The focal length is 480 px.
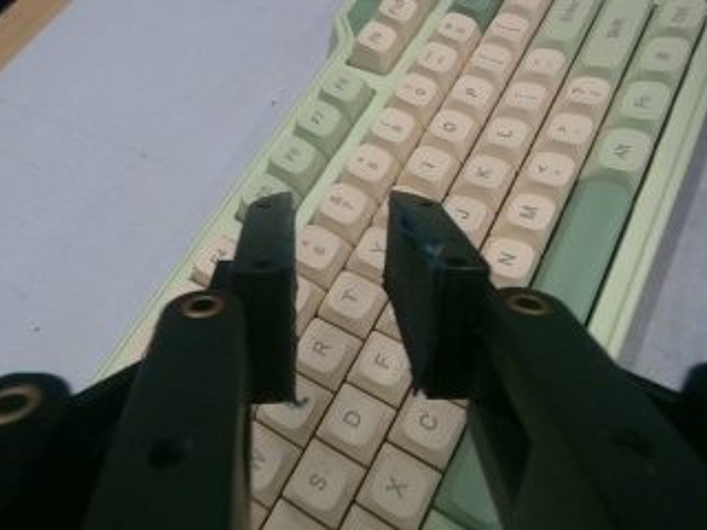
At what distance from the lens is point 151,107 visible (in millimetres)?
259

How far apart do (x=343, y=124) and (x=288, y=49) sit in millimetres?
108

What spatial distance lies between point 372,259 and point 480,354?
0.077m

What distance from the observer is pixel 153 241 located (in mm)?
216

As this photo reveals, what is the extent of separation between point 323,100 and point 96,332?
13.6cm

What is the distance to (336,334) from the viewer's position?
14.9 centimetres

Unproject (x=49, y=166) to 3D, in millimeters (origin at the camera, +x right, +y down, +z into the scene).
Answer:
(-167, -54, 250)

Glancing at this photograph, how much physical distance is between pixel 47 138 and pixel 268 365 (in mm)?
255

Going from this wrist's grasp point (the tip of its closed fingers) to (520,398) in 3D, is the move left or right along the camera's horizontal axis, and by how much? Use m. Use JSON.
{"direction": "right", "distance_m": 0.027}

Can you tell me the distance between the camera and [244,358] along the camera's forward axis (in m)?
0.066

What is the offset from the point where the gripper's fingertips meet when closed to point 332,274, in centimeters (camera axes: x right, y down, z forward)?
(-0.3, 0.8, 5.1)

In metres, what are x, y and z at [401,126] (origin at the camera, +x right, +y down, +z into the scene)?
(0.017, -0.051, 0.180)

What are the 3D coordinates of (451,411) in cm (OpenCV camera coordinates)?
(2.7, 4.1, 13.5)

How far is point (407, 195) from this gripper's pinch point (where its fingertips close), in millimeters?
19

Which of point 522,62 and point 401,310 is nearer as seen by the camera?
point 401,310

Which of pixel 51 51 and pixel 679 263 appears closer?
pixel 679 263

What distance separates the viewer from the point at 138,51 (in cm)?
28.5

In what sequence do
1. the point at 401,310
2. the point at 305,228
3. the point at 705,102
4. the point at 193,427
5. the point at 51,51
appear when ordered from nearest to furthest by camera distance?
the point at 193,427, the point at 401,310, the point at 305,228, the point at 705,102, the point at 51,51

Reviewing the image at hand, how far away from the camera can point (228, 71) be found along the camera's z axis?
0.862 feet

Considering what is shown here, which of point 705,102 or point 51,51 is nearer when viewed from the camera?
point 705,102

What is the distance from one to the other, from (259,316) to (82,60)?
294 millimetres

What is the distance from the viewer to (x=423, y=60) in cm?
19.3

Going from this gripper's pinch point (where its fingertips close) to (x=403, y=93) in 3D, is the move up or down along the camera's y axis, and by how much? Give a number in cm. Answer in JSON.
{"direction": "up", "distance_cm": 6.1}

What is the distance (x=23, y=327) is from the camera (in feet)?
0.667

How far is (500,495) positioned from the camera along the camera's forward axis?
73 millimetres

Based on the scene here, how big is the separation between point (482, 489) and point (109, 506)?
0.106 meters

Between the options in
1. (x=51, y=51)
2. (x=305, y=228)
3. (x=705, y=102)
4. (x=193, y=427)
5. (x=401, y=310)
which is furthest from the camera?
(x=51, y=51)
